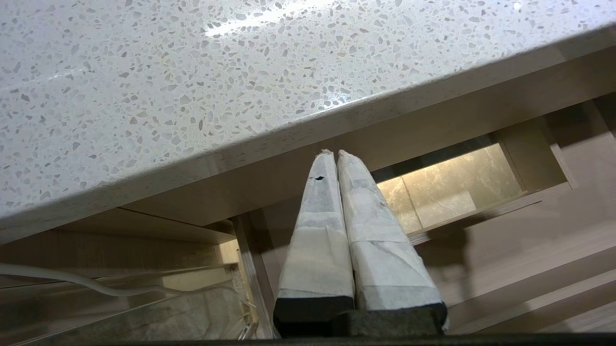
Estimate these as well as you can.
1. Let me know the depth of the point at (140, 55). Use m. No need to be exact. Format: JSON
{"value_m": 0.18}
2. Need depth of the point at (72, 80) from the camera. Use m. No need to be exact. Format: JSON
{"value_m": 0.18}
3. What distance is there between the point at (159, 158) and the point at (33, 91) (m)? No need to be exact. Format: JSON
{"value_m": 0.09}
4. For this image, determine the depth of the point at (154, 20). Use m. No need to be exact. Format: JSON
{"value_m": 0.18}
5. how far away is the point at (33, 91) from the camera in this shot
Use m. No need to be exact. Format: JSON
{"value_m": 0.18}
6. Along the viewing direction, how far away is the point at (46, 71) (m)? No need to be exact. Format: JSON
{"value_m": 0.18}
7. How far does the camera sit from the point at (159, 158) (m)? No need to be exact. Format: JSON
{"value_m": 0.17}
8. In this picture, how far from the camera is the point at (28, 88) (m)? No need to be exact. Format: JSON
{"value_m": 0.18}
